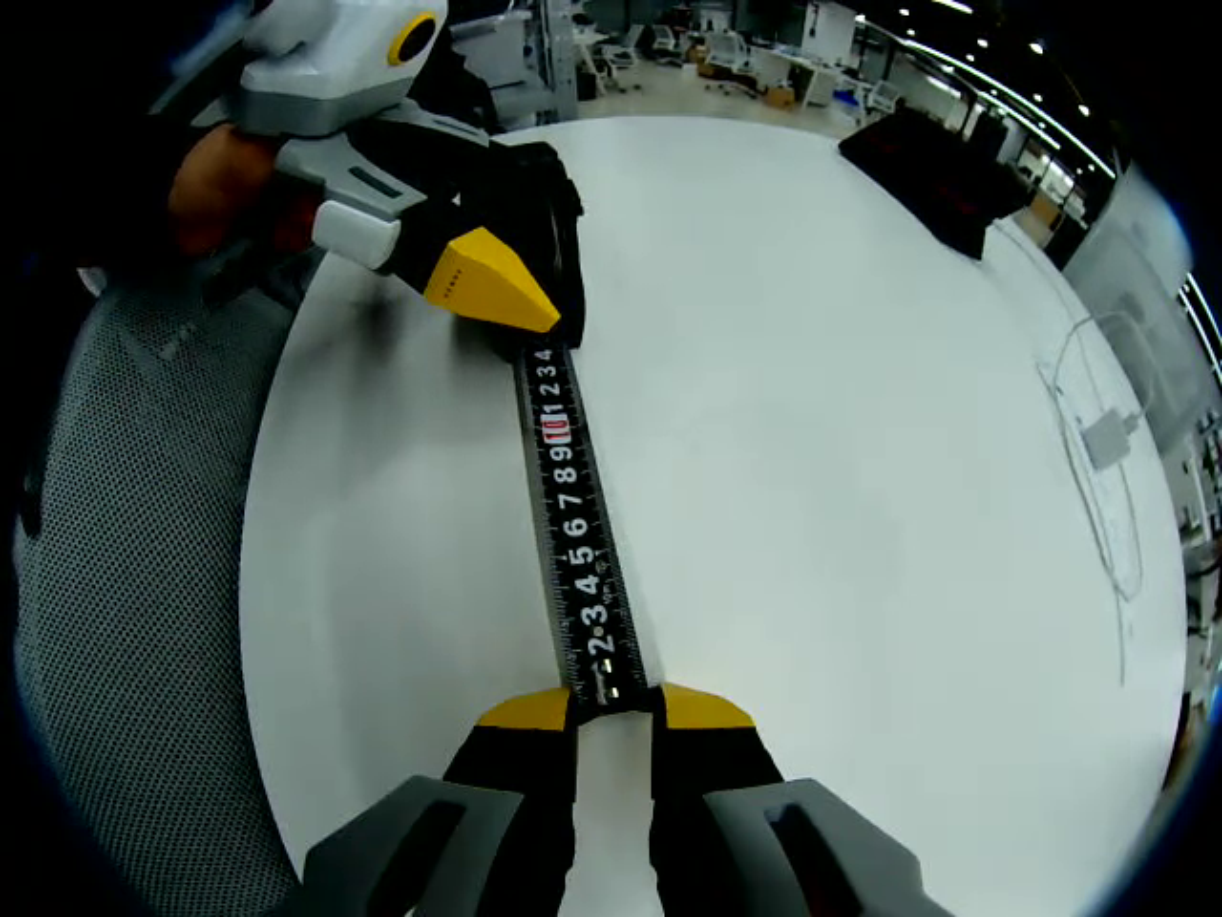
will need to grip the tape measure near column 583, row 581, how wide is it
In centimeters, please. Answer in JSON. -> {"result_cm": 2.2}
